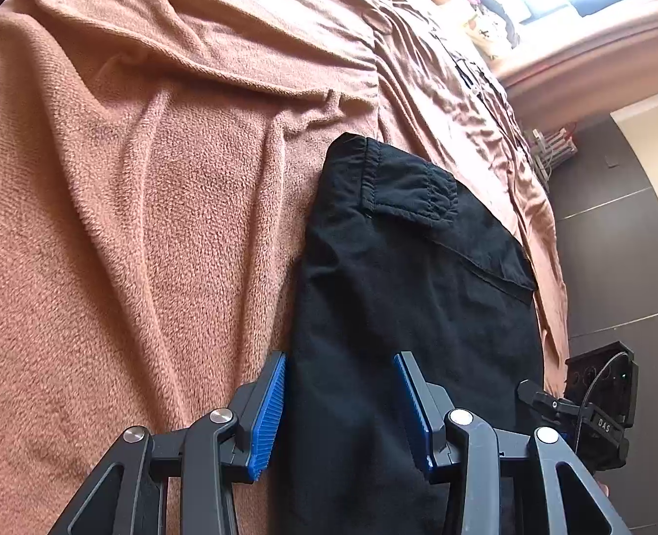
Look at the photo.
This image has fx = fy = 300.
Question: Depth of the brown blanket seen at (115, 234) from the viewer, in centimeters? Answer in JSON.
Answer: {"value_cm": 8.2}

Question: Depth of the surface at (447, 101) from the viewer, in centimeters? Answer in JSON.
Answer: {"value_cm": 38.0}

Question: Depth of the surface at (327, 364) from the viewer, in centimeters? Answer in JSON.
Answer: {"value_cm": 11.6}

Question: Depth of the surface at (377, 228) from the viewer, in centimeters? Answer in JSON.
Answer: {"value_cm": 14.7}

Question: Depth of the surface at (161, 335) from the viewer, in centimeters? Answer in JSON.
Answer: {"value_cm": 8.9}

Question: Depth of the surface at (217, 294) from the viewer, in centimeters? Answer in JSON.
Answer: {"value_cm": 11.2}

